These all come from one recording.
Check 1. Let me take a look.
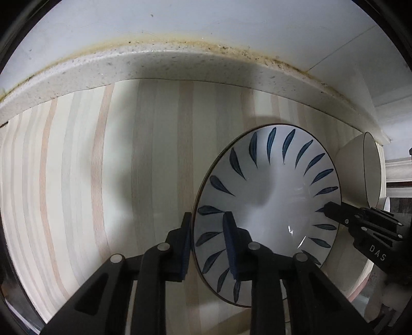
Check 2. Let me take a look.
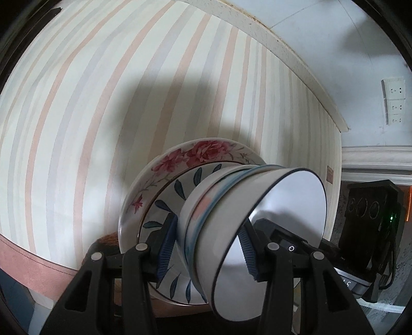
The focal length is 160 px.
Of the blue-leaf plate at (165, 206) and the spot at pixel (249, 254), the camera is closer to the spot at pixel (249, 254).
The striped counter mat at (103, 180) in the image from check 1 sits 12.5 centimeters from the camera.
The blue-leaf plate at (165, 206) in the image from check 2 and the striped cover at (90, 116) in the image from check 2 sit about 13.1 centimeters from each other.
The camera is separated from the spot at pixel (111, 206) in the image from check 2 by 14.8 centimeters.
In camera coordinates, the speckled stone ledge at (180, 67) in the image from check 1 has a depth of 14.7 centimeters.
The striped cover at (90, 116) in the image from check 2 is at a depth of 13.2 centimeters.
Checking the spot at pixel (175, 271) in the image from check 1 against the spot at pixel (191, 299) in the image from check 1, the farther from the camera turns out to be the spot at pixel (191, 299) in the image from check 1.
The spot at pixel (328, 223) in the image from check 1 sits 14.4 centimeters from the camera.
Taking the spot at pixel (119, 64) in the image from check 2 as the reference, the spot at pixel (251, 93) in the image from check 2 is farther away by 9.3 centimeters.
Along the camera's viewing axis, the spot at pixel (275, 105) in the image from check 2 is 26.1 centimeters out.
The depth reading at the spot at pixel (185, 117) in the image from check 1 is 14.6 centimeters.
